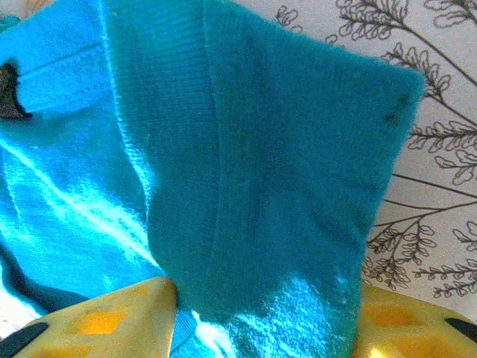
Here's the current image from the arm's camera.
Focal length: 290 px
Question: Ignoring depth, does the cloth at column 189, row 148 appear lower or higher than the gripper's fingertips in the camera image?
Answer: higher

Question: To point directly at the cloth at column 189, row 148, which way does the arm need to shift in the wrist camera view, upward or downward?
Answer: up

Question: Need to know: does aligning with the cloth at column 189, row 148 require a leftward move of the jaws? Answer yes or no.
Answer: yes

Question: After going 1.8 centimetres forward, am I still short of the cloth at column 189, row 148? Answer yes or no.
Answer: no

